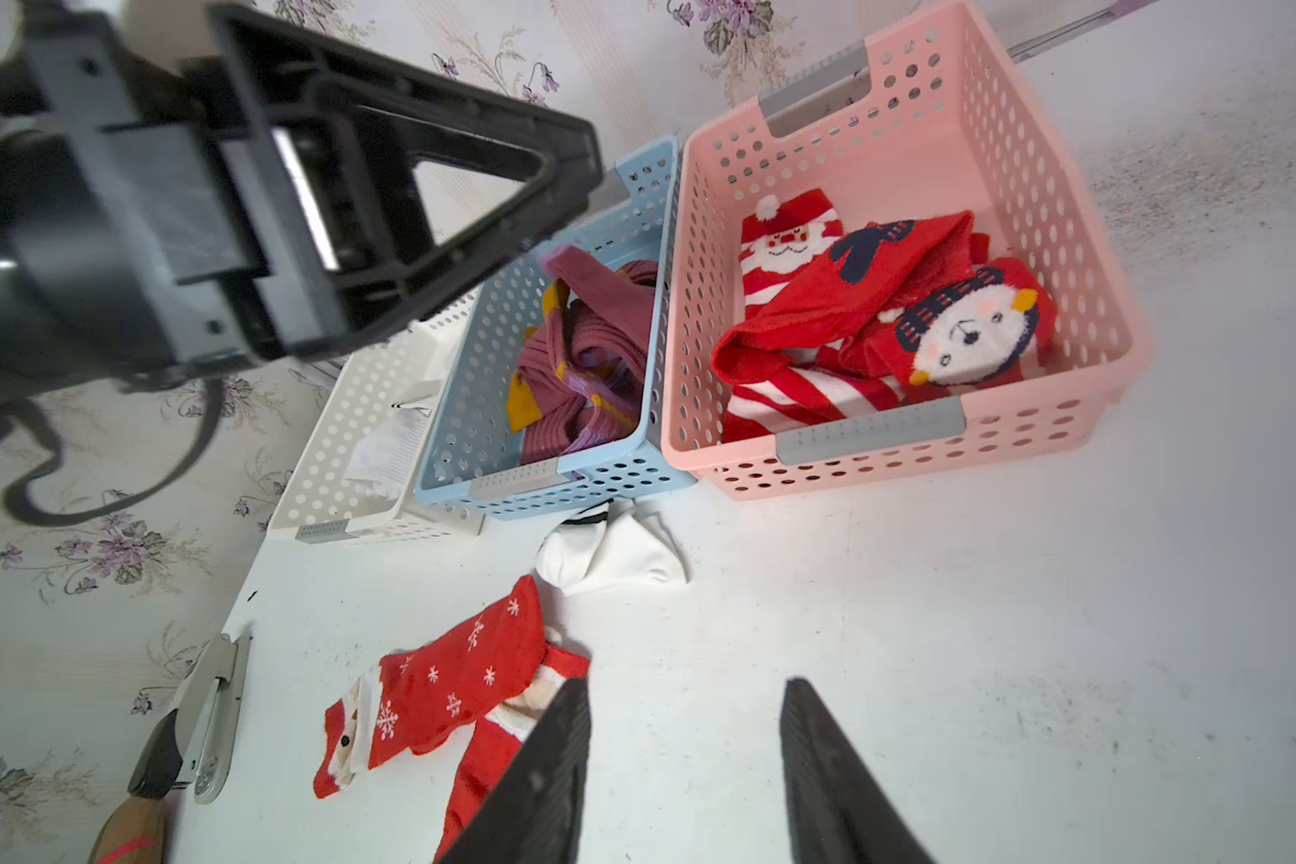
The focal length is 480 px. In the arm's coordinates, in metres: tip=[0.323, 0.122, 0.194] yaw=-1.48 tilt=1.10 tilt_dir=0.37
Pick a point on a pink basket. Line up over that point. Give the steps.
Pink basket: at (942, 142)
Spot straight below the gripper: (865, 741)
Gap right in the picture: about 0.133 m
Gap up in the picture: about 0.370 m
Picture right, in the arm's axes = (cos(yaw), sin(yaw)) = (cos(-1.48), sin(-1.48)) = (0.091, -0.996)
Picture up, in the arm's axes = (-sin(yaw), cos(yaw)) = (0.996, 0.091)
Move = gap right * picture right + gap up * picture up = 0.133 * (0.091, -0.996) + 0.370 * (0.996, 0.091) = (0.381, -0.099) m
New position = tip + move = (0.323, 0.122) + (0.381, -0.099) = (0.704, 0.023) m
Length of the move = sqrt(0.381^2 + (-0.099)^2) = 0.394 m
Lined up to begin with (within 0.02 m)? 0.394 >= 0.02, so no
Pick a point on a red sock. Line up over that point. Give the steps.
Red sock: at (434, 688)
Spot straight below the gripper: (865, 741)
Gap right in the picture: about -0.309 m
Gap up in the picture: about 0.034 m
Picture right, in the arm's axes = (cos(yaw), sin(yaw)) = (cos(-1.48), sin(-1.48)) = (0.091, -0.996)
Picture up, in the arm's axes = (-sin(yaw), cos(yaw)) = (0.996, 0.091)
Move = gap right * picture right + gap up * picture up = -0.309 * (0.091, -0.996) + 0.034 * (0.996, 0.091) = (0.006, 0.311) m
New position = tip + move = (0.323, 0.122) + (0.006, 0.311) = (0.329, 0.433) m
Length of the move = sqrt(0.006^2 + 0.311^2) = 0.311 m
Lined up to begin with (within 0.02 m)? 0.311 >= 0.02, so no
